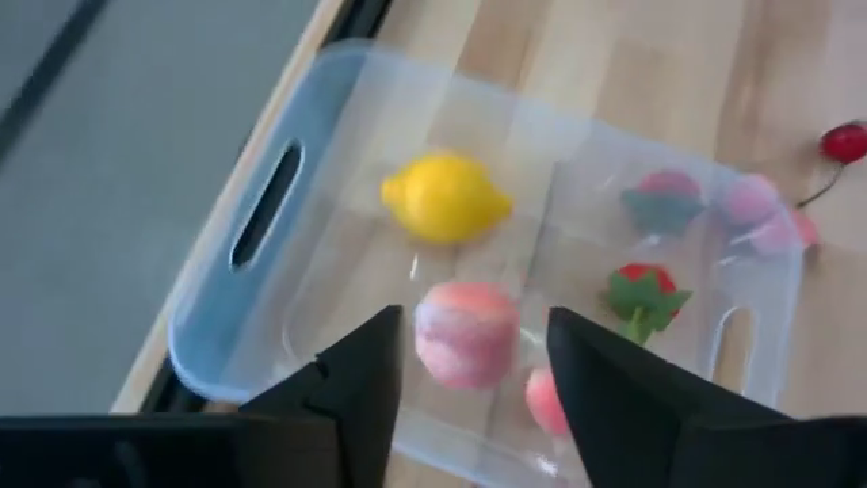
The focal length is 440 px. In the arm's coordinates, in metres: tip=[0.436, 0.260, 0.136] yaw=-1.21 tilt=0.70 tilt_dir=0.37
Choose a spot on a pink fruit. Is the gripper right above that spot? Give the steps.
Pink fruit: at (463, 334)
Going straight down, the gripper lands at: (477, 326)
Offset right in the picture ≈ -0.003 m
Offset up in the picture ≈ -0.003 m
Picture right, in the arm's axes = (cos(yaw), sin(yaw)) = (cos(-1.21), sin(-1.21)) = (0.353, -0.936)
Picture up, in the arm's axes = (-sin(yaw), cos(yaw)) = (0.936, 0.353)
Move = offset right × picture right + offset up × picture up = -0.003 × (0.353, -0.936) + (-0.003) × (0.936, 0.353) = (-0.004, 0.002) m
Goal = tip + move = (0.436, 0.260) + (-0.004, 0.002) = (0.432, 0.262) m
Length of the move = √((-0.004)² + 0.002²) = 0.004 m
Lined up (within 0.02 m)? 0.004 < 0.02, so yes
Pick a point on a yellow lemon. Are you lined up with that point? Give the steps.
Yellow lemon: at (445, 198)
Going straight down, the gripper lands at: (477, 326)
Offset right in the picture ≈ -0.007 m
Offset up in the picture ≈ 0.069 m
Picture right, in the arm's axes = (cos(yaw), sin(yaw)) = (cos(-1.21), sin(-1.21)) = (0.353, -0.936)
Picture up, in the arm's axes = (-sin(yaw), cos(yaw)) = (0.936, 0.353)
Move = offset right × picture right + offset up × picture up = -0.007 × (0.353, -0.936) + 0.069 × (0.936, 0.353) = (0.062, 0.031) m
Goal = tip + move = (0.436, 0.260) + (0.062, 0.031) = (0.498, 0.291) m
Length of the move = √(0.062² + 0.031²) = 0.069 m
Lined up (within 0.02 m)? 0.069 ≥ 0.02, so no
